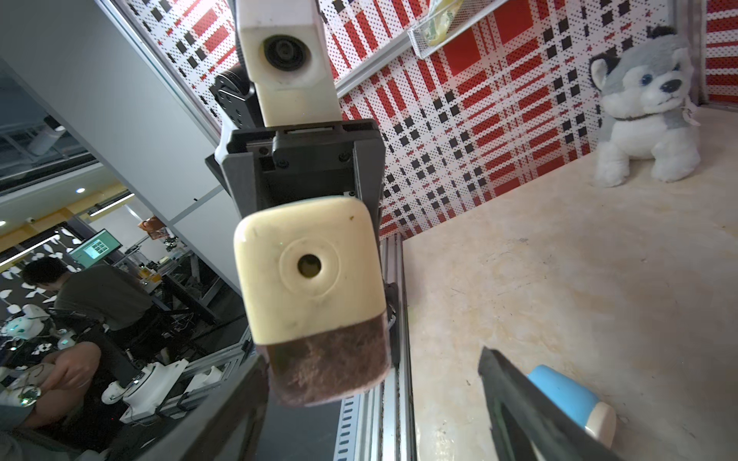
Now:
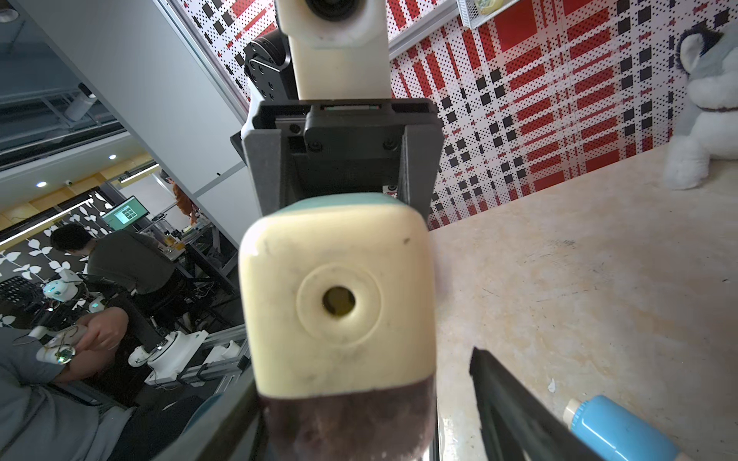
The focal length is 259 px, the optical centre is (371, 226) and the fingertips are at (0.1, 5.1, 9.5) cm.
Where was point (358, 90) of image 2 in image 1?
[314, 117]
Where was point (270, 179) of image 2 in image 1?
[247, 192]
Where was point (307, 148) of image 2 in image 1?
[276, 166]
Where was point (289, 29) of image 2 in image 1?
[255, 78]
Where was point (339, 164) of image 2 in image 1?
[303, 177]
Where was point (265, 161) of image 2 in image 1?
[241, 178]
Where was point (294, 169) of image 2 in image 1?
[266, 184]
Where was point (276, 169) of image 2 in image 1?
[251, 184]
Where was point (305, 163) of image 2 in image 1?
[275, 178]
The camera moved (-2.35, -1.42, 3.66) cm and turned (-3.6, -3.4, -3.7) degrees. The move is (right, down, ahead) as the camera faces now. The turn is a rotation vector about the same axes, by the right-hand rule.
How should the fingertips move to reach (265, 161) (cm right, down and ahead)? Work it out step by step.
Match in image 1: (241, 178)
Lens distortion: small
Without the rotation = (241, 178) rotated by (3.6, 3.4, 3.7) degrees = (262, 155)
Shift in y = 155 - 161 = -6 px, too small to triangulate
Depth by eye ~ 12.6 cm
Right of the camera ~ -5.2 cm
Down from the camera ~ -3.0 cm
Offset = (right, down, depth) - fingertips = (-5.2, -3.0, 12.6) - (0.1, 5.1, 9.5) = (-5.3, -8.1, 3.1) cm
Between the fingers? no
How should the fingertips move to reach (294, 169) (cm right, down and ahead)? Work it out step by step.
Match in image 1: (266, 184)
Lens distortion: small
Without the rotation = (266, 184) rotated by (3.6, 3.4, 3.7) degrees = (286, 162)
Shift in x = 286 - 294 = -8 px, too small to triangulate
Depth by eye ~ 14.3 cm
Right of the camera ~ -4.3 cm
Down from the camera ~ -2.9 cm
Offset = (right, down, depth) - fingertips = (-4.3, -2.9, 14.3) - (0.1, 5.1, 9.5) = (-4.4, -8.0, 4.8) cm
Between the fingers? no
